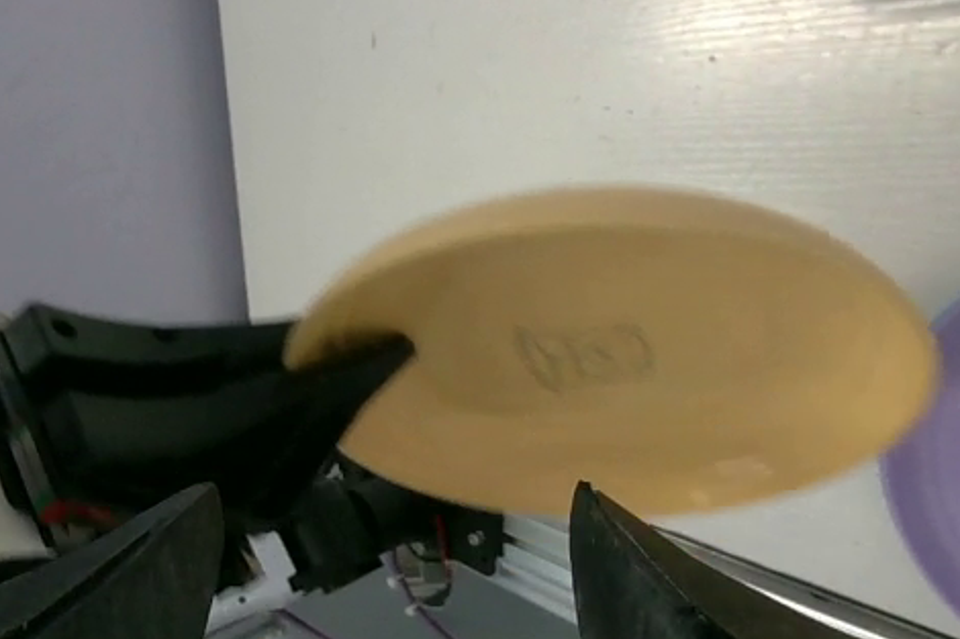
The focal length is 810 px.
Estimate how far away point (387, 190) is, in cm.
64.0
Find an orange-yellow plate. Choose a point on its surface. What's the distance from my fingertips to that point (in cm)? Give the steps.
Where the fingertips would meet: at (391, 504), depth ~ 14.9 cm
Orange-yellow plate: at (683, 352), depth ~ 26.2 cm
Forward = object depth - fingertip depth = 26.2 - 14.9 = 11.3 cm
Right of the fingertips ~ 9.1 cm
Down from the fingertips ~ -3.6 cm
Straight-line distance = sqrt(forward**2 + right**2 + down**2) = sqrt(11.3**2 + 9.1**2 + (-3.6)**2) = 14.9 cm
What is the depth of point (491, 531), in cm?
63.3
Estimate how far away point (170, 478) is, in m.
0.230
